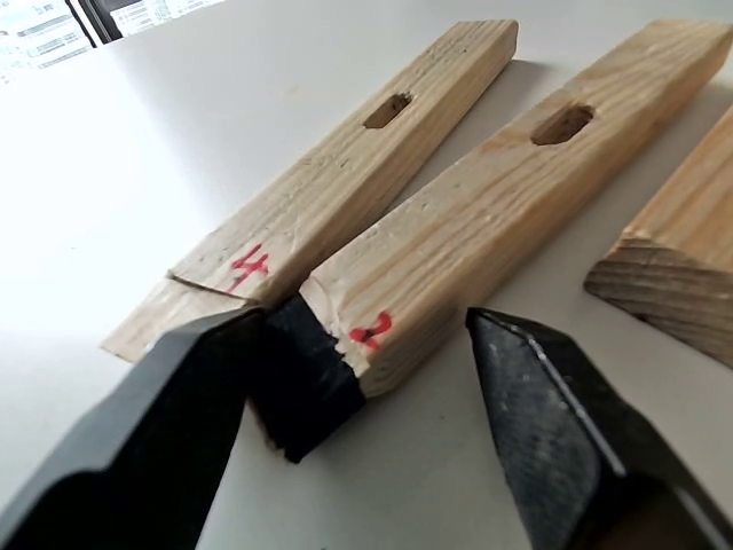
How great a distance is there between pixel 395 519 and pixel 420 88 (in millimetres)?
166

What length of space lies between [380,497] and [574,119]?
0.465ft

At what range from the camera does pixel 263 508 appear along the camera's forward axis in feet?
0.286

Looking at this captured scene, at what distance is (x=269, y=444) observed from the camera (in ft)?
0.294

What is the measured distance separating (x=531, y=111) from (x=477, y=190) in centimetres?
4.9

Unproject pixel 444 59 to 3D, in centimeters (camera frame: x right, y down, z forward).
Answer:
(3.9, -11.8, 17.4)

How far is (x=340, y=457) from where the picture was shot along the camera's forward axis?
92 mm

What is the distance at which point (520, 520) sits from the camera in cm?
7.8

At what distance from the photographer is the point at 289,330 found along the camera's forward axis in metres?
0.092

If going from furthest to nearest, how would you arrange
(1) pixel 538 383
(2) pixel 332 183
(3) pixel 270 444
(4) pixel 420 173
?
1. (4) pixel 420 173
2. (2) pixel 332 183
3. (3) pixel 270 444
4. (1) pixel 538 383

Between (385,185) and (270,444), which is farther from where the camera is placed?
(385,185)

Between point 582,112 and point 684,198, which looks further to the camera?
point 582,112

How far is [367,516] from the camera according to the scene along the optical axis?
0.083 metres

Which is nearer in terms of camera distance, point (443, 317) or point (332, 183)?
point (443, 317)

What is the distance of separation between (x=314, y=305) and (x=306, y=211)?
0.040 m

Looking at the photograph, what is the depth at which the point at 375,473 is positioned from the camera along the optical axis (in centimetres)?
8.8

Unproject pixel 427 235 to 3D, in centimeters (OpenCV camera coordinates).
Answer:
(1.8, -1.7, 9.8)

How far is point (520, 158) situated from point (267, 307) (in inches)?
3.64

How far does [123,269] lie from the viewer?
0.478ft

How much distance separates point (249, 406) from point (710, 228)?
0.129m

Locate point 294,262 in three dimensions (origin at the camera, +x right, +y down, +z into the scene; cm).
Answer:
(-2.2, -1.0, 10.6)

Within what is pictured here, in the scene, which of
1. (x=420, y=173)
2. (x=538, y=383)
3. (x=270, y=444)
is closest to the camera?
(x=538, y=383)

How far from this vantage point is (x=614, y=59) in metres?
0.142
